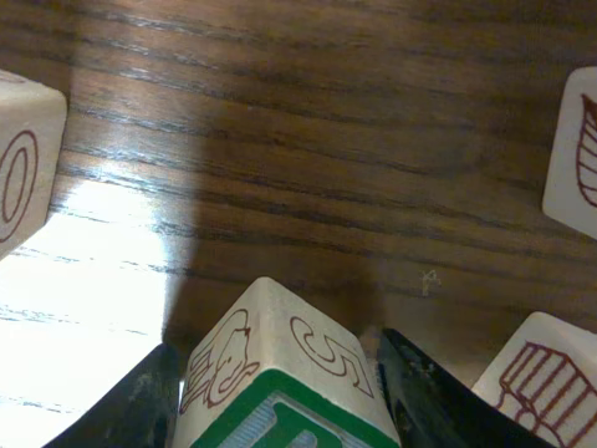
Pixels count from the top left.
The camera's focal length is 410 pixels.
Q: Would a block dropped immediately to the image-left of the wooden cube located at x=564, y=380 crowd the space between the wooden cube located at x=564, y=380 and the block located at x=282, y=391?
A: yes
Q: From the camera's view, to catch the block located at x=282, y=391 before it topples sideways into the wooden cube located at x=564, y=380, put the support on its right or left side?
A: right
